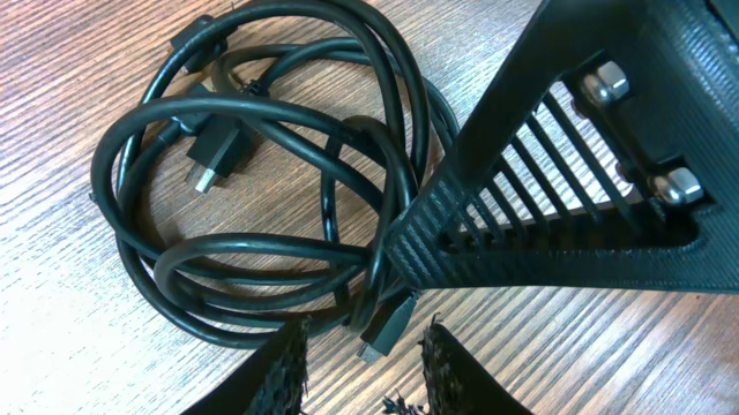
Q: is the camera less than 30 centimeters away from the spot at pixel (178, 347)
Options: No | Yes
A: Yes
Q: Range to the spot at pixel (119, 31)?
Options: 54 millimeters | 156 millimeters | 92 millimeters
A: 156 millimeters
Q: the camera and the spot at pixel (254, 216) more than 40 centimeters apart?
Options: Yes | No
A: No
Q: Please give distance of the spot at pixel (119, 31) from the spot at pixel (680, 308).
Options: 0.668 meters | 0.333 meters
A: 0.333 meters
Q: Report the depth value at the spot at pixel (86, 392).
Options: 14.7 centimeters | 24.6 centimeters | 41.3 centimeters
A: 14.7 centimeters
